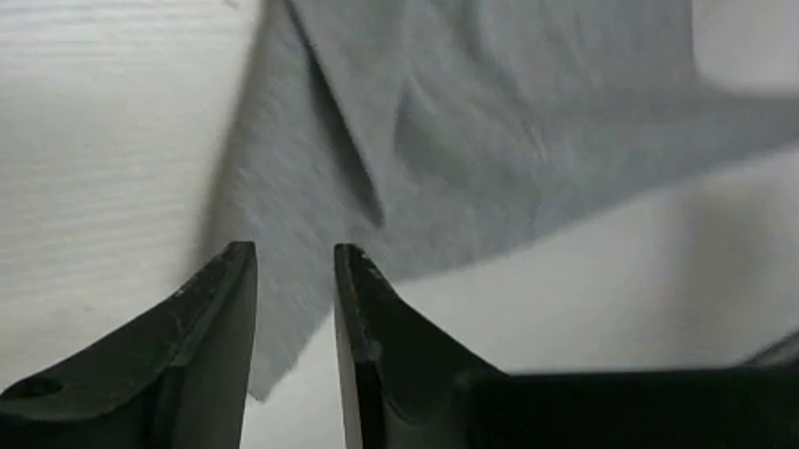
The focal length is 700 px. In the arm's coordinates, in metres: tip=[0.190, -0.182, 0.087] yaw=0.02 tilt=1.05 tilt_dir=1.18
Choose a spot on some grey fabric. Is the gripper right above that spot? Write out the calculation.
Grey fabric: pixel (476, 77)
Spot straight below the gripper: (152, 243)
Gap right in the picture ≈ 0.141 m
Gap up in the picture ≈ 0.065 m
Picture right, in the arm's axes = (cos(yaw), sin(yaw)) = (cos(0.02), sin(0.02)) = (1.000, 0.020)
Picture up, in the arm's axes = (-sin(yaw), cos(yaw)) = (-0.020, 1.000)
Move = gap right × picture right + gap up × picture up = 0.141 × (1.000, 0.020) + 0.065 × (-0.020, 1.000) = (0.140, 0.068) m
Target = tip + move = (0.190, -0.182) + (0.140, 0.068) = (0.330, -0.114) m
Length of the move = √(0.140² + 0.068²) = 0.156 m
Lined up (within 0.02 m)? 0.156 ≥ 0.02, so no
